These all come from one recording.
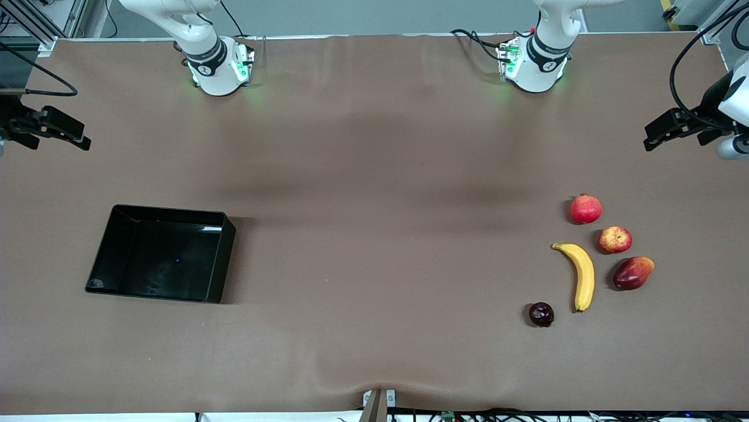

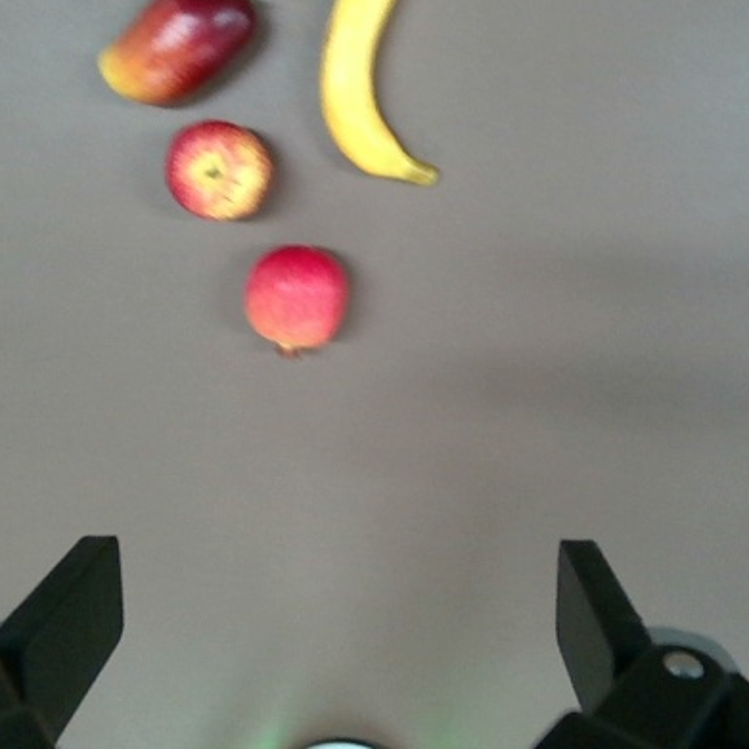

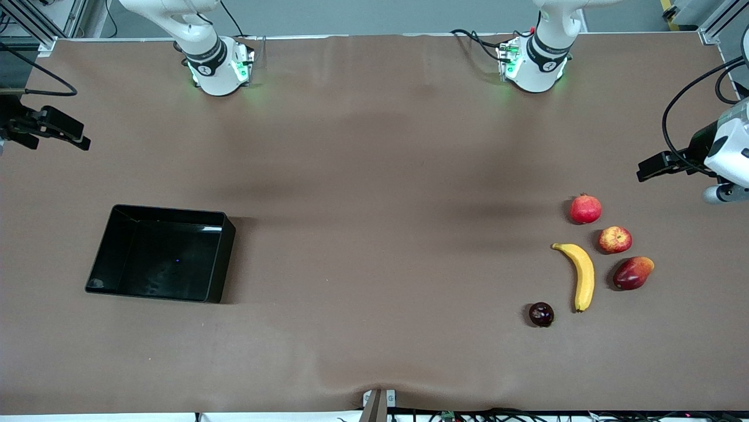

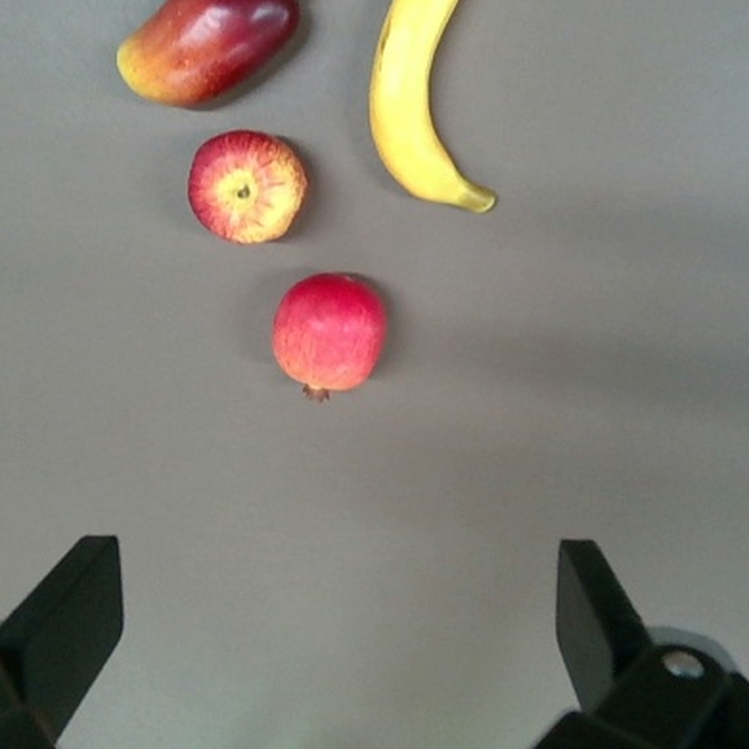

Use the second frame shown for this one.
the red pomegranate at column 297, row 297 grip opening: 7.8 centimetres
